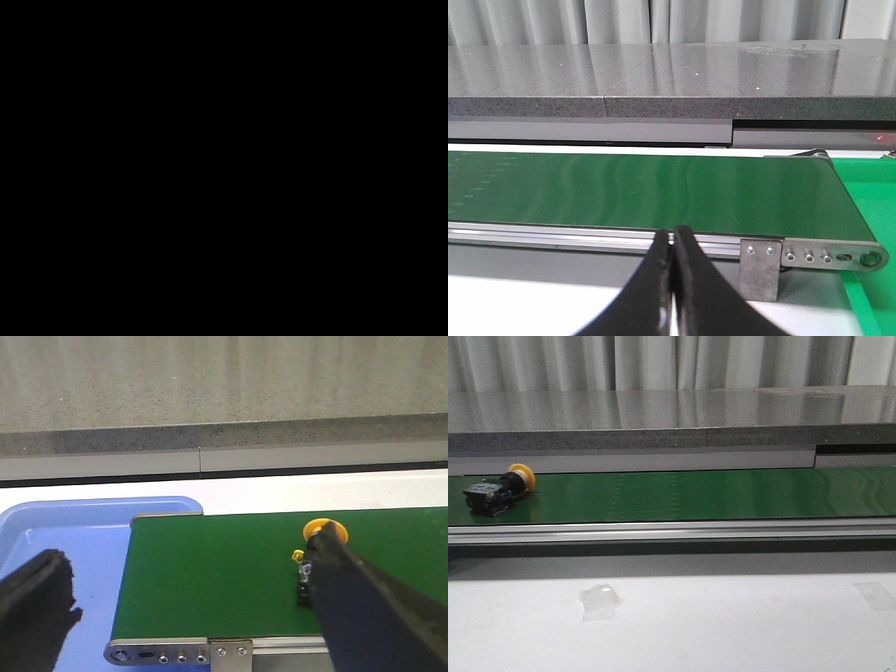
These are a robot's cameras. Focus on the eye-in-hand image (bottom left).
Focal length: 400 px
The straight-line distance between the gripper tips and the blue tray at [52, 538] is 44 centimetres.
